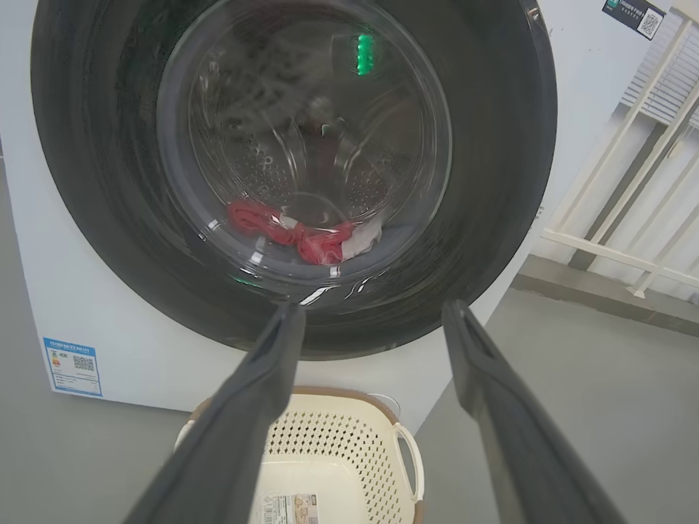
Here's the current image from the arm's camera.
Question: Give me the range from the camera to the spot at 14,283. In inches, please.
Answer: I'd estimate 27.6 inches.

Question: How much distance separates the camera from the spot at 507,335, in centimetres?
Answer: 98.9 centimetres.

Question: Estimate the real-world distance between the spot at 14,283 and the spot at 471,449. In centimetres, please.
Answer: 93.7 centimetres

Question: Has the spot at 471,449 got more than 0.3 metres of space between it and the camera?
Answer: yep

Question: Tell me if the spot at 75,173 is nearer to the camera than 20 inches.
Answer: yep

